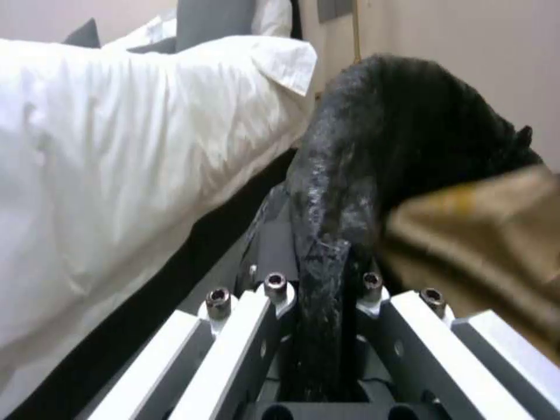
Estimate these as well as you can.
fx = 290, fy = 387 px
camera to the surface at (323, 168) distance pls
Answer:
4.5 inches
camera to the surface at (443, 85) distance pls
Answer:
6.6 inches
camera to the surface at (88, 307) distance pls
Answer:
13.9 inches
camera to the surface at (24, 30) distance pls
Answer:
73.5 inches
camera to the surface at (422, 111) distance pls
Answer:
6.5 inches
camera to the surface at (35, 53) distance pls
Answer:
13.4 inches
